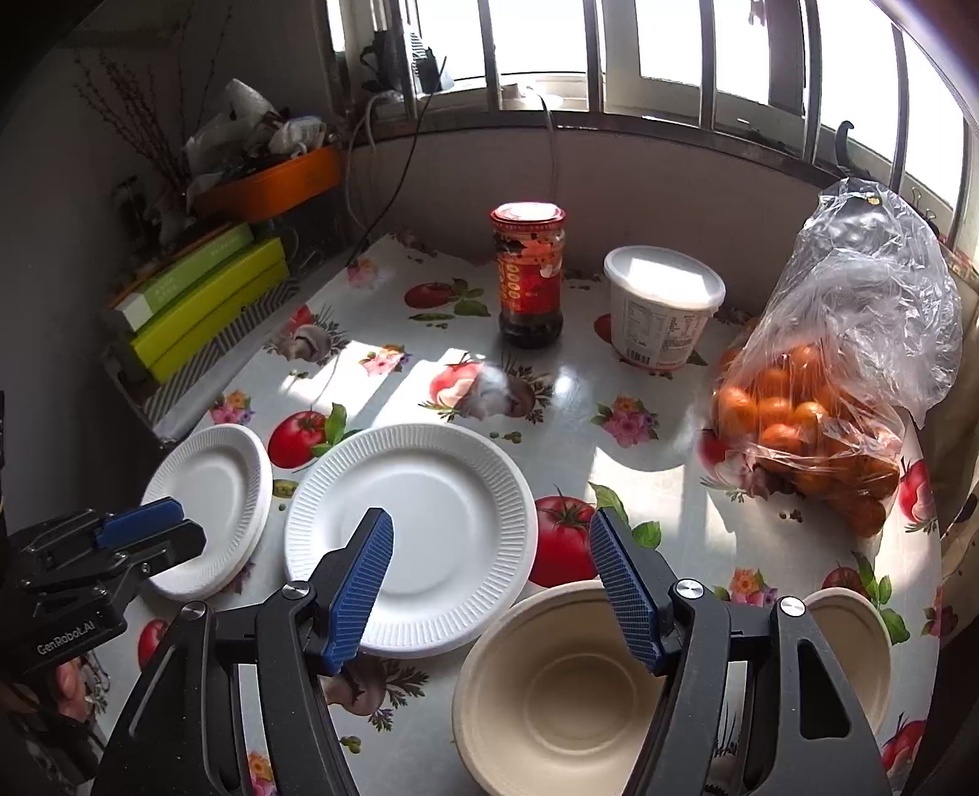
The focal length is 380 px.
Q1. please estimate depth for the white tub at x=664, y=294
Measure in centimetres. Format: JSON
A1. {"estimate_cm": 28}

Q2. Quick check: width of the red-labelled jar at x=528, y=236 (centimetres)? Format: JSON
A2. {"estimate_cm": 6}

